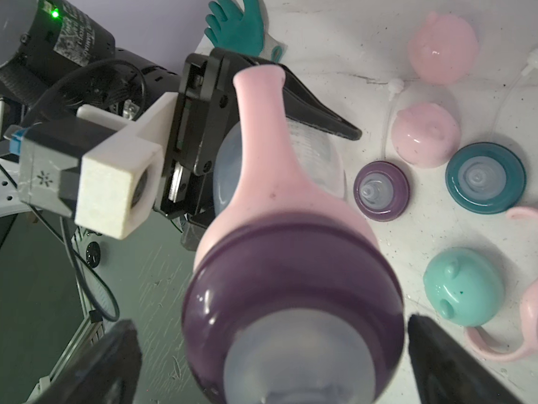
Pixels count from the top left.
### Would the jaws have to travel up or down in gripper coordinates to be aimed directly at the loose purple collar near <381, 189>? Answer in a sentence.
In the gripper frame, pointing straight at the loose purple collar near <381, 189> requires the gripper to move down.

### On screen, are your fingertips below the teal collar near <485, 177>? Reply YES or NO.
YES.

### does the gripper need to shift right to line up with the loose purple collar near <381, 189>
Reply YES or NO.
YES

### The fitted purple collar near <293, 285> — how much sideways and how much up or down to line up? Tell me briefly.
5 mm to the right and 28 mm up, roughly.

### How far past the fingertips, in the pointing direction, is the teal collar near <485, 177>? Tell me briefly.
Still 206 mm.

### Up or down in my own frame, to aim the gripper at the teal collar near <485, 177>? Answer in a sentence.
To aim directly at the teal collar near <485, 177>, the end effector must shift, in its own frame, down.

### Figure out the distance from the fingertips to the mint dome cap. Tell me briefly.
Looks like 268 mm.

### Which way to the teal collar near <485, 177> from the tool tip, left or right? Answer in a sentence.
For the teal collar near <485, 177>, it's right.

